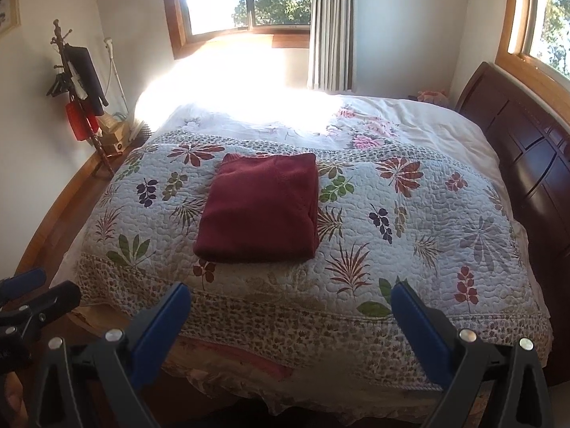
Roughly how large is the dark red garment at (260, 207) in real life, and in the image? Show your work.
Actual size ≈ 23.2 cm
Edges: (203, 208), (318, 207)
Size in pixels = sqrt((318 - 203)^2 + (208 - 207)^2) = 115 px
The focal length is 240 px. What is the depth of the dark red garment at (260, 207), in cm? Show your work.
Depth = focal length * actual size / size in pixels = 240 * 23.2 / 115 = 48.4 cm
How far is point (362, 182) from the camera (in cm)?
57.6
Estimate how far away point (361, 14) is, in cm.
138.6
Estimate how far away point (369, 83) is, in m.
1.871
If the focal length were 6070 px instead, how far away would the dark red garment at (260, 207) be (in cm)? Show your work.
Depth = focal length * actual size / size in pixels = 6070 * 23.2 / 115 = 1224.6 cm
